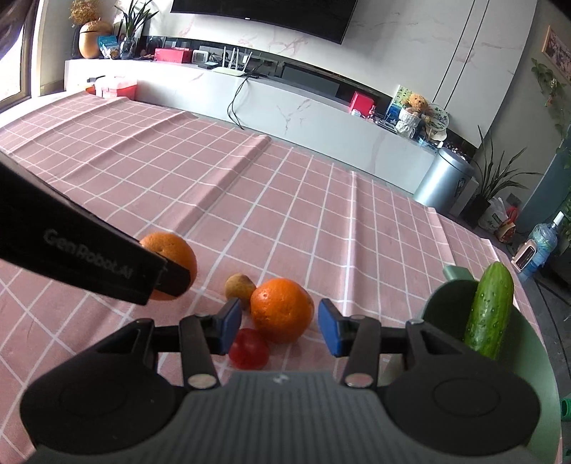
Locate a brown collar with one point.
Can't see any brown collar.
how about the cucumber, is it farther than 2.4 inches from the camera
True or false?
True.
